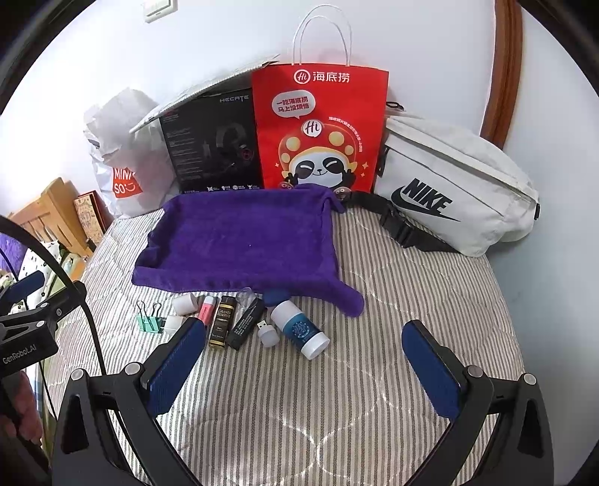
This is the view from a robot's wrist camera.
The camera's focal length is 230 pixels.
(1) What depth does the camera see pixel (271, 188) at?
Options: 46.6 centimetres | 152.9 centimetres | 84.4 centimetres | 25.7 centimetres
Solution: 46.6 centimetres
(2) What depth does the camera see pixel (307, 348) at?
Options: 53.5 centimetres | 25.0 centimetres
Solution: 25.0 centimetres
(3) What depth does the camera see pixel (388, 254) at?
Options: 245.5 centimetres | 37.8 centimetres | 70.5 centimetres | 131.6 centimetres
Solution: 37.8 centimetres
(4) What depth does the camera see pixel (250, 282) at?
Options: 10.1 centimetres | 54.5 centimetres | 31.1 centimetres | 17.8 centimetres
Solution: 31.1 centimetres
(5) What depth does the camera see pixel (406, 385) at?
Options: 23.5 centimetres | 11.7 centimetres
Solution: 23.5 centimetres
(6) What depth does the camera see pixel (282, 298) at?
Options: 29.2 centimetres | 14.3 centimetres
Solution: 29.2 centimetres
